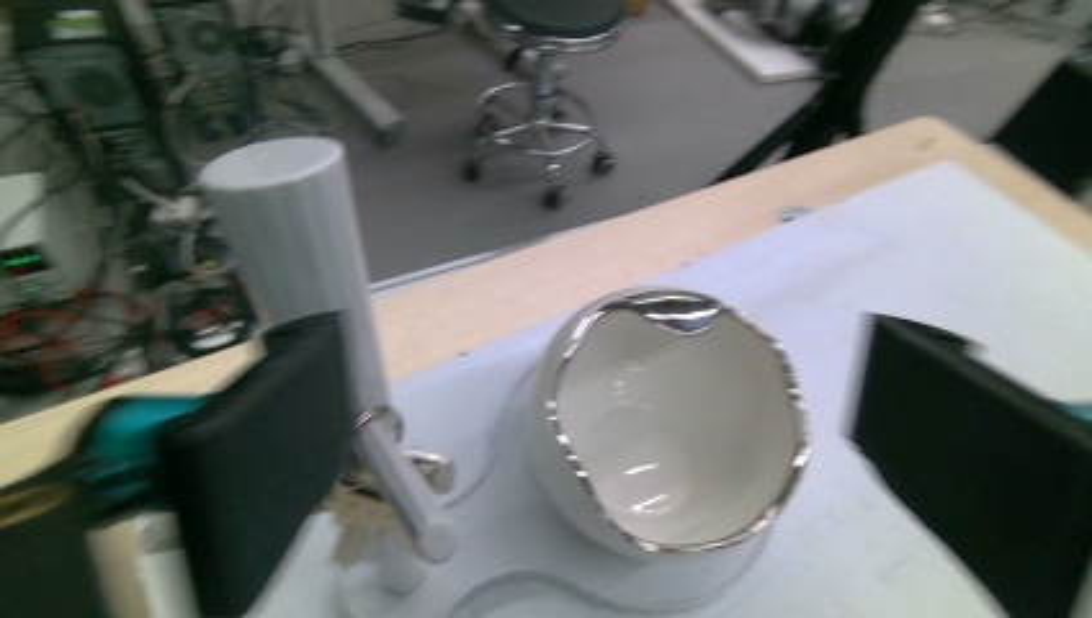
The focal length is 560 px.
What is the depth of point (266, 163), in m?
0.08
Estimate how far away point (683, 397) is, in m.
0.33
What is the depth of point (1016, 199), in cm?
61.8
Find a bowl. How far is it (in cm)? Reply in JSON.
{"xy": [668, 451], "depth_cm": 32.5}
